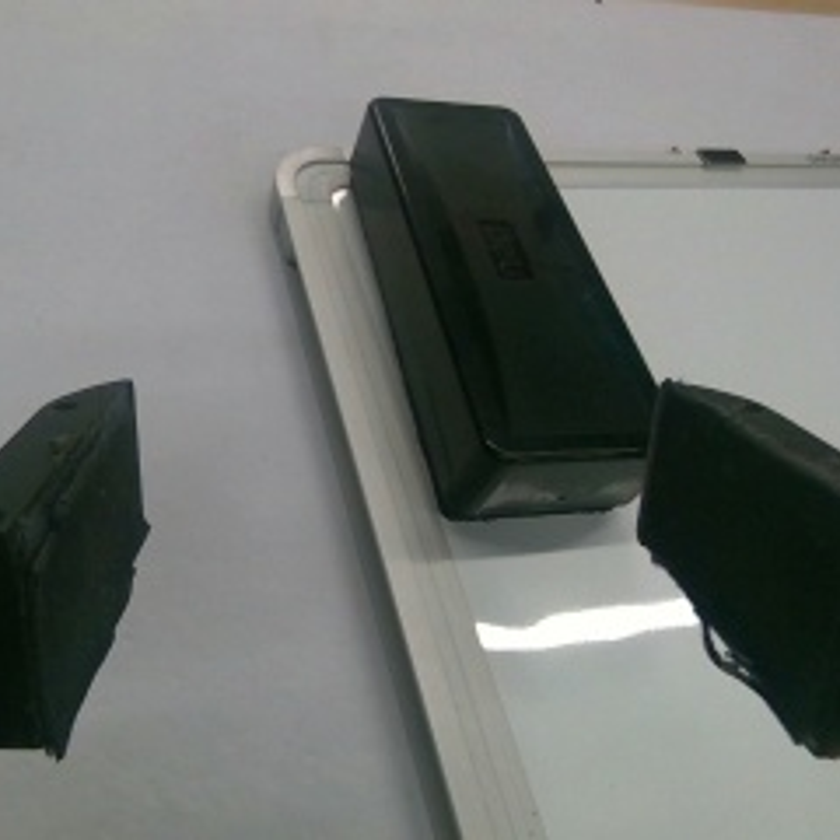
### Which horizontal direction does the black eraser take toward the whiteboard at 796,316 in this image, right or left?
right

### Check this for me: is the black eraser wider than 7.1 cm?
no

